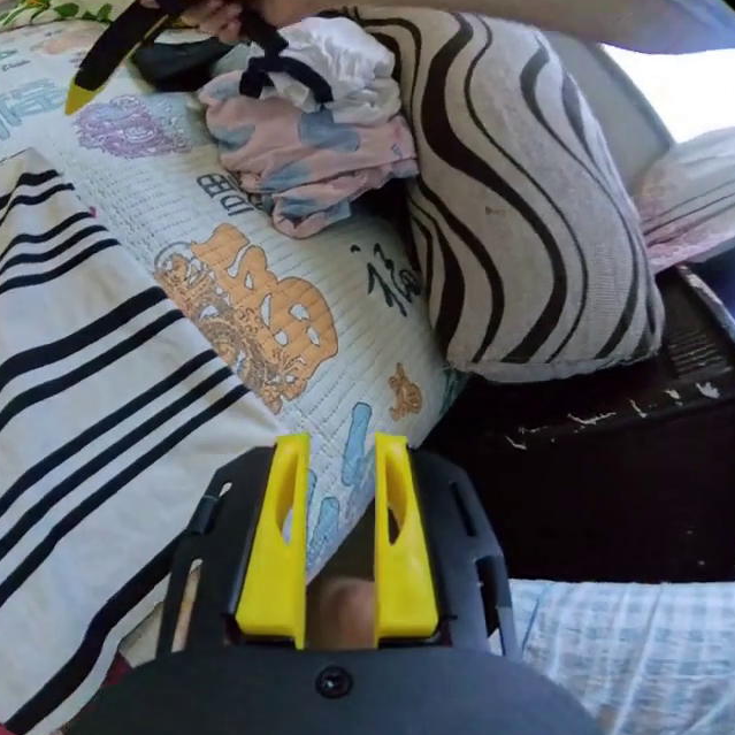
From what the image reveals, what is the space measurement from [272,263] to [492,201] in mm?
188

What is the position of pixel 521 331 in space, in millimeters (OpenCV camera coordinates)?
(131, -34, 260)

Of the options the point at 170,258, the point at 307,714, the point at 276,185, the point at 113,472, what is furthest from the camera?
the point at 276,185

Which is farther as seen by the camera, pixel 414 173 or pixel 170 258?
pixel 414 173

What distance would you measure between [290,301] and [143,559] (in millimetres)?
206

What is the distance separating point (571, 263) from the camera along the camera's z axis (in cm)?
22.2

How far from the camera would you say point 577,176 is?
0.204 meters

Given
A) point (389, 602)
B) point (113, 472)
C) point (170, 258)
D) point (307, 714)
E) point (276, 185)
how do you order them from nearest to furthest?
1. point (307, 714)
2. point (389, 602)
3. point (113, 472)
4. point (170, 258)
5. point (276, 185)

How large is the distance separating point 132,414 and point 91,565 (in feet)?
0.285

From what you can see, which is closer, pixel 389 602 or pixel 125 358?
pixel 389 602

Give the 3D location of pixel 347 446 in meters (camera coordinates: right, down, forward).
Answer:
(-0.015, 0.059, 0.237)

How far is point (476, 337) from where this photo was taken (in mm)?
289

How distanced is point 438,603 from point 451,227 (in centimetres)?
29.8

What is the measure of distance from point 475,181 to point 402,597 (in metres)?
0.293

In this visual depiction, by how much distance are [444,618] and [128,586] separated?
16.5 cm

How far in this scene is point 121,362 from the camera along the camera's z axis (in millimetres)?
156

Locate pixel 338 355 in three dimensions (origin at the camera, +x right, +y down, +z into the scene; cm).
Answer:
(-2.3, -1.0, 26.3)

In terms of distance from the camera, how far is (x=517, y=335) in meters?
0.263

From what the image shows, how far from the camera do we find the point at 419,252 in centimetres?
35.4

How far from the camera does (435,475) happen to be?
95 millimetres

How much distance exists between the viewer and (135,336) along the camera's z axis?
0.549ft

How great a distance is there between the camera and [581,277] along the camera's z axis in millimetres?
222

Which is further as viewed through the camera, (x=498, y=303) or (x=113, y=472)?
(x=498, y=303)
